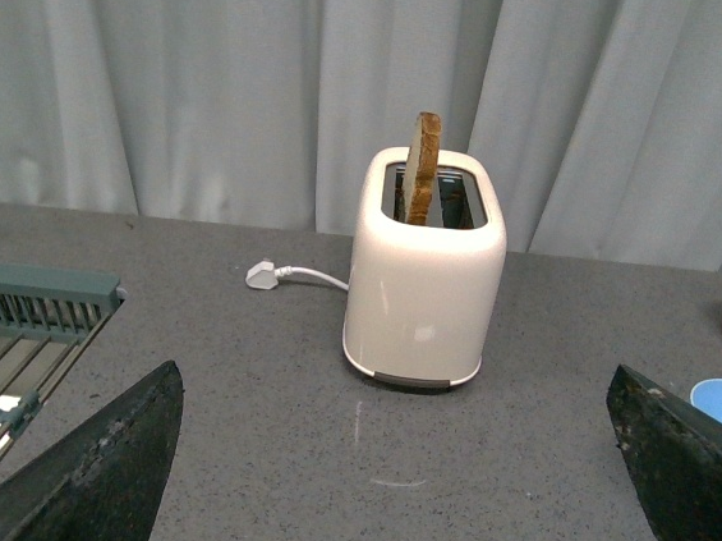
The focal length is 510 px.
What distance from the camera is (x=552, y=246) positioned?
71.8cm

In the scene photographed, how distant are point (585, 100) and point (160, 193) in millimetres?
581

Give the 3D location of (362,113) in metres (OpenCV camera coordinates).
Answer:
(0.001, -0.197, 0.648)

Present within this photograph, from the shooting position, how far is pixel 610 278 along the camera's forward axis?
69.6 cm

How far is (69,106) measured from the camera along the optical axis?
674 millimetres

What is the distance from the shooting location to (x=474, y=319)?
439mm

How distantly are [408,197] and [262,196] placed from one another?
0.349 meters

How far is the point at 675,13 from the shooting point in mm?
558

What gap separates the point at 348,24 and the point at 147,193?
0.379m

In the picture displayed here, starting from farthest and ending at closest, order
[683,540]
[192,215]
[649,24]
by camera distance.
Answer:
[192,215], [649,24], [683,540]

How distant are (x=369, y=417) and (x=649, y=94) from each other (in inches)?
19.14

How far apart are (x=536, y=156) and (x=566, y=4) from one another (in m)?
0.171

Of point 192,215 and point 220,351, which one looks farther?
point 192,215

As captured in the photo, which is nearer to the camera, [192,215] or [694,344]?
[694,344]

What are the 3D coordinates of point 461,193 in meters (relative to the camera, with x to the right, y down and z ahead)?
(0.100, -0.076, 0.512)

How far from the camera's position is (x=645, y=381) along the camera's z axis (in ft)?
0.301

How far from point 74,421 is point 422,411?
0.307m

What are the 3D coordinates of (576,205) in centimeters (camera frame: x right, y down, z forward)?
(28.3, -8.5, 67.9)

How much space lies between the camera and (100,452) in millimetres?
70

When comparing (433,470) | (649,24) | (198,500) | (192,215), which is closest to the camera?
(198,500)

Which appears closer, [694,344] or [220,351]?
[220,351]

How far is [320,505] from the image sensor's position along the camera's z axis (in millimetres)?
377

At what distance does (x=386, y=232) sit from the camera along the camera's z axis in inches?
16.08
